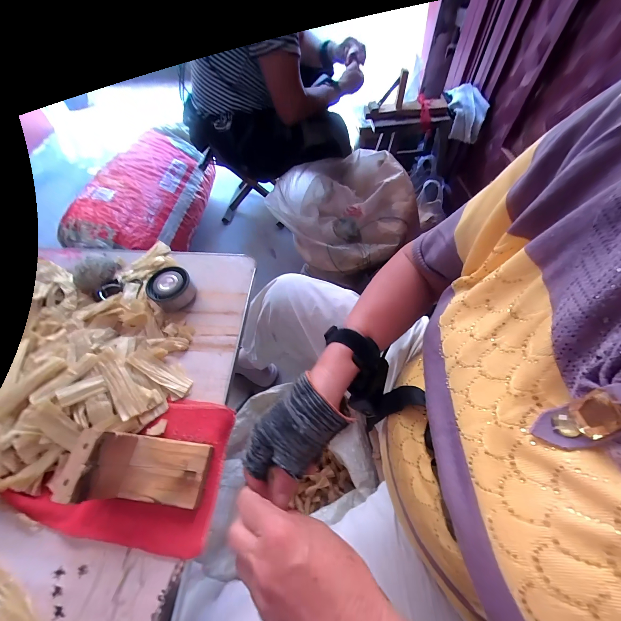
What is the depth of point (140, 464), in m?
0.239
